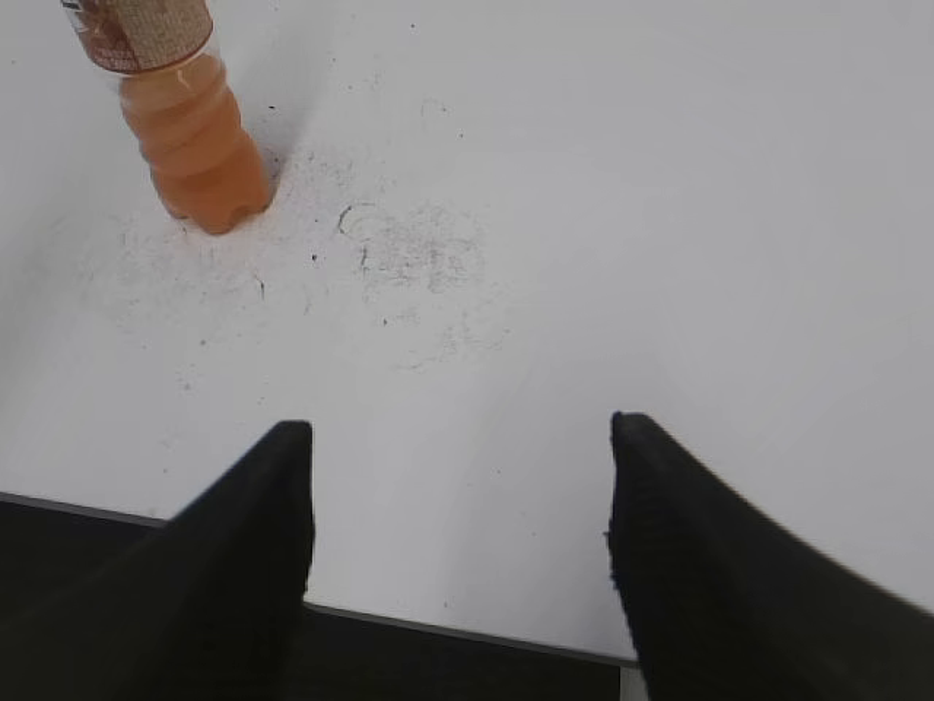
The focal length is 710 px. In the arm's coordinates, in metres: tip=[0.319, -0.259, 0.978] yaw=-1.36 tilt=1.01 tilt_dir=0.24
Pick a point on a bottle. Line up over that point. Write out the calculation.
Bottle: at (153, 44)
Going straight down, the gripper lands at: (472, 666)
Error right in the picture ≈ -0.129 m
Error up in the picture ≈ 0.220 m
Picture right, in the arm's axes = (cos(yaw), sin(yaw)) = (cos(-1.36), sin(-1.36)) = (0.209, -0.978)
Picture up, in the arm's axes = (-sin(yaw), cos(yaw)) = (0.978, 0.209)
Move = error right · picture right + error up · picture up = -0.129 · (0.209, -0.978) + 0.220 · (0.978, 0.209) = (0.188, 0.172) m
Target = tip + move = (0.319, -0.259) + (0.188, 0.172) = (0.507, -0.087) m
Distance to move = √(0.188² + 0.172²) = 0.255 m
Already lined up (within 0.02 m)? 0.255 ≥ 0.02, so no
